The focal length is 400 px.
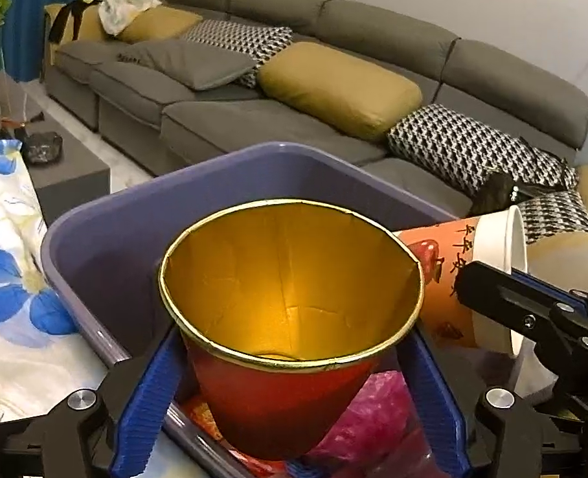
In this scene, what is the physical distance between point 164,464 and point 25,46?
3206mm

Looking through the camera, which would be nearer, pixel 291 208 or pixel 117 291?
pixel 291 208

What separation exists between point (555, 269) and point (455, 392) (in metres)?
0.52

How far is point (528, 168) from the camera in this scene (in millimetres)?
1061

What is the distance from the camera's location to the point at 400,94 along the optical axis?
4.455 feet

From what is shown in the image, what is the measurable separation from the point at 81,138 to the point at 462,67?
177.2 cm

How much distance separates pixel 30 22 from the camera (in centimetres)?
211.0

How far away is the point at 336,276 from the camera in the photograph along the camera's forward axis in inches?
5.59

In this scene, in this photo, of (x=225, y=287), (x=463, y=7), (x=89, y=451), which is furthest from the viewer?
(x=463, y=7)

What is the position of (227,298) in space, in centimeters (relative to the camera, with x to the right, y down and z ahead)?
(-2.3, 2.1, 13.4)

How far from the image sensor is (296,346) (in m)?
0.15

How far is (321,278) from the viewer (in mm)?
144

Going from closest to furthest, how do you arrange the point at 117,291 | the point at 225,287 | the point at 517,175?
the point at 225,287 → the point at 117,291 → the point at 517,175

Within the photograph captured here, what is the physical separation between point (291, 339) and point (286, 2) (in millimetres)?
2009

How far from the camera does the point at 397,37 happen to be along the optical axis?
1.49m

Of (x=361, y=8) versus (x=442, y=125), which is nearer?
(x=442, y=125)

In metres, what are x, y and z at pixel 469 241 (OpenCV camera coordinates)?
(0.067, 0.001, 0.141)

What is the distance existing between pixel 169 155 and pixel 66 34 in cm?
140.3

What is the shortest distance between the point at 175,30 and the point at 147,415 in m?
2.19

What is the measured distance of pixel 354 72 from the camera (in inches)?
55.98

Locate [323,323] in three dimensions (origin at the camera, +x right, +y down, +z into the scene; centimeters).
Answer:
(1.1, 3.2, 14.8)

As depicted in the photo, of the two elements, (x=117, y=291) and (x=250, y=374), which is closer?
(x=250, y=374)

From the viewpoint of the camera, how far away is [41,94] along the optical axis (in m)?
2.10
